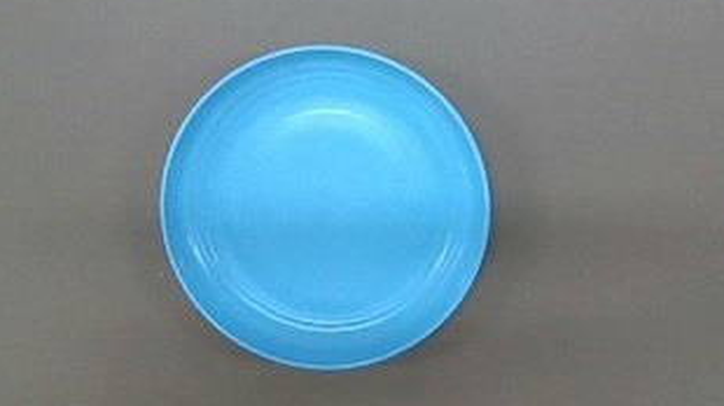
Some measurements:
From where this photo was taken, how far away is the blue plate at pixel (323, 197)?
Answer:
I'd say 56.3 centimeters.
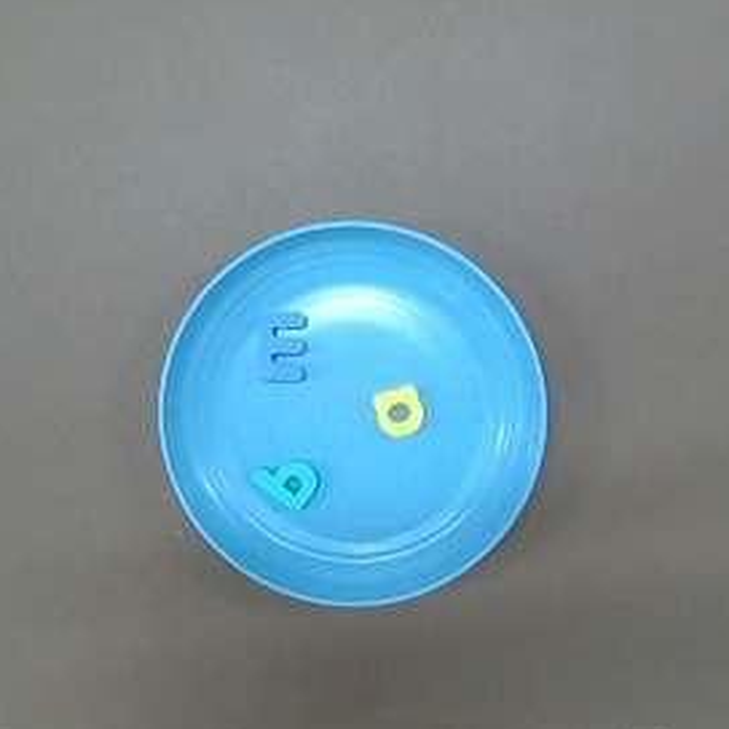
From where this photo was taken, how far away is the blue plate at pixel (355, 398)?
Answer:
I'd say 54.9 centimeters.
